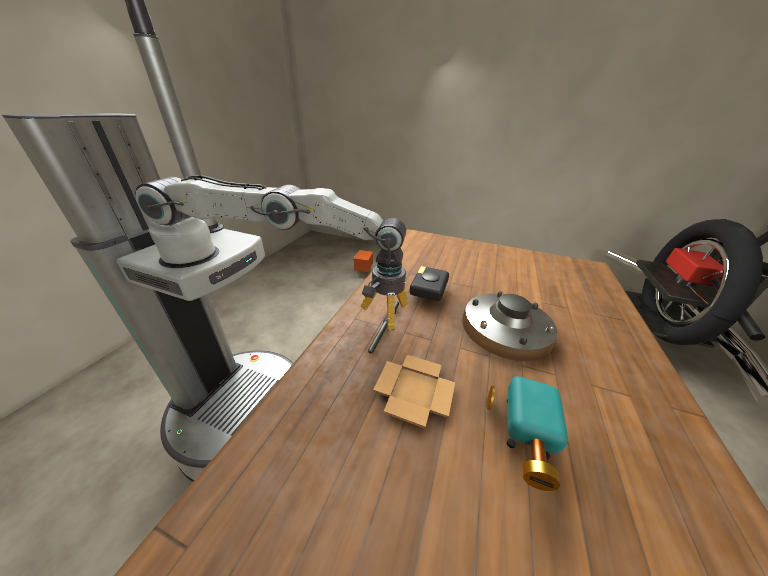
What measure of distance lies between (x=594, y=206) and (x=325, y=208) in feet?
8.504

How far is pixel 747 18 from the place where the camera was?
1593 millimetres

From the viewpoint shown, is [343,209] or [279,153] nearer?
[343,209]

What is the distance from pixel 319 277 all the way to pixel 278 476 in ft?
7.091

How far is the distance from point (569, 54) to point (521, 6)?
18.22 inches

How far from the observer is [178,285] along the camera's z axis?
2.398 ft

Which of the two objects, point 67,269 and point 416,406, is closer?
point 416,406

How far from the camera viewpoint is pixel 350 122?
265.9cm

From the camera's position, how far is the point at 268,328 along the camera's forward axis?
77.37 inches

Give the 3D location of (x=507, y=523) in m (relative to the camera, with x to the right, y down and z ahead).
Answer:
(0.198, 0.378, 0.442)

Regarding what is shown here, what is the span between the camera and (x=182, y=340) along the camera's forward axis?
1.041m

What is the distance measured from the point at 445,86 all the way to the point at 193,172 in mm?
2191

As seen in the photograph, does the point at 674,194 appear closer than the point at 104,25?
No

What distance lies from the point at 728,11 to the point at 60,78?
141.63 inches

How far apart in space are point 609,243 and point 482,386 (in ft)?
8.347

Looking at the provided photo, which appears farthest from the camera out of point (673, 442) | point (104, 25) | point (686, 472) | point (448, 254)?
point (104, 25)

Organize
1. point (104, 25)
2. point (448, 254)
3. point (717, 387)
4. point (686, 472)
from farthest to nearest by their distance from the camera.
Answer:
point (717, 387) > point (104, 25) > point (448, 254) > point (686, 472)

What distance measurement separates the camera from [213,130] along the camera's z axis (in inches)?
79.94

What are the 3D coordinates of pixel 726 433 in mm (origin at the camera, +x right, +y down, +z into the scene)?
(1780, 756, 1429)

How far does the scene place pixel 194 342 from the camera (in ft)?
3.581

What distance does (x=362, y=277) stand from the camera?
2589 millimetres

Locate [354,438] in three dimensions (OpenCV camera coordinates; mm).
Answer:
(-58, 298, 545)

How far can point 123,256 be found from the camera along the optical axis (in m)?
0.800
